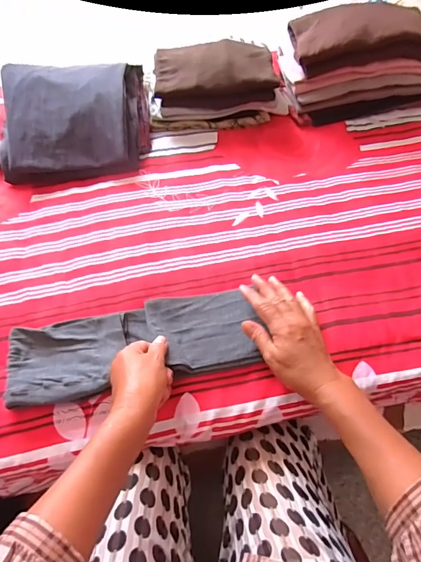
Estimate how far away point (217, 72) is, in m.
0.724
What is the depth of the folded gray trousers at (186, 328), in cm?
51.4
